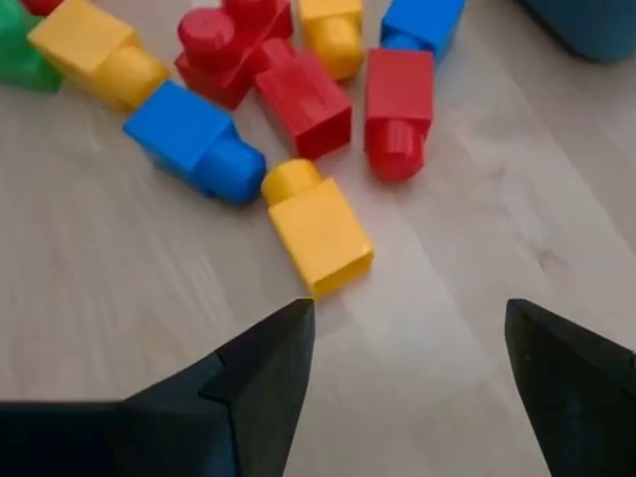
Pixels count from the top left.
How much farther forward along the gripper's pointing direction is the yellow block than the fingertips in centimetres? about 7.1 cm
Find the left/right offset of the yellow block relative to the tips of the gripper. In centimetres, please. 3.2 cm to the left
